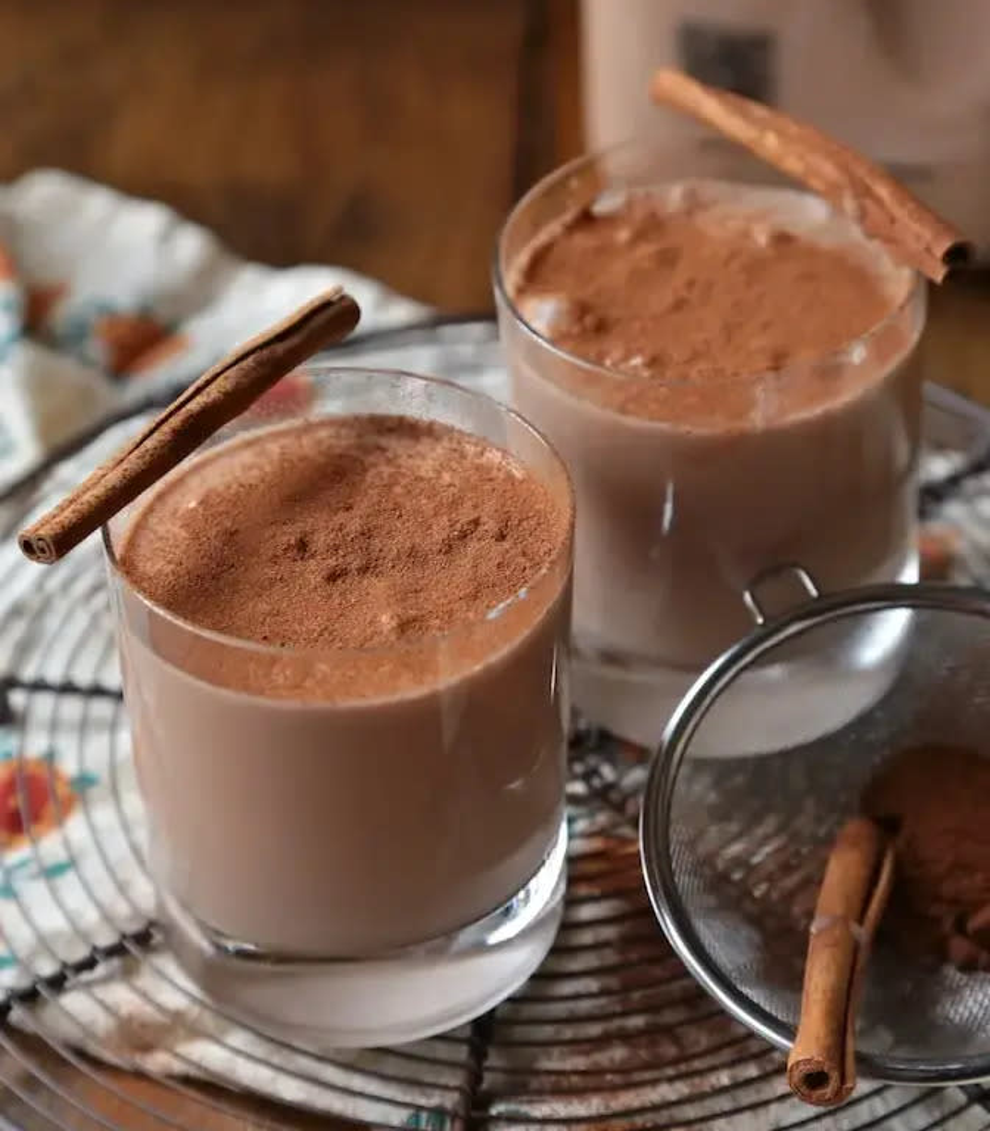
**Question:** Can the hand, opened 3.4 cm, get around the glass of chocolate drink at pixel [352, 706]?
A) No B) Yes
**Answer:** A)

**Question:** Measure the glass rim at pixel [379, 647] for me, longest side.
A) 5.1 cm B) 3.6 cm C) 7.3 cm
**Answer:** C)

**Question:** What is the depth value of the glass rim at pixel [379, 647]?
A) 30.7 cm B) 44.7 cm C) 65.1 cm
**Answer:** B)

